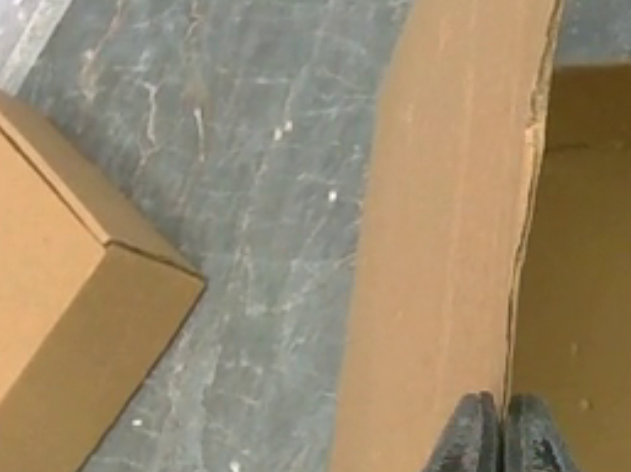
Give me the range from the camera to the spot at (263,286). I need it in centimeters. 48.4
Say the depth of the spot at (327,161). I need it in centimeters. 48.5
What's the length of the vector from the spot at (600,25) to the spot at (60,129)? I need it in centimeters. 33.5
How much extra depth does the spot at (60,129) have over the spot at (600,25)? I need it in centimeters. 19.1
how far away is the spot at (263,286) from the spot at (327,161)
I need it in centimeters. 6.9
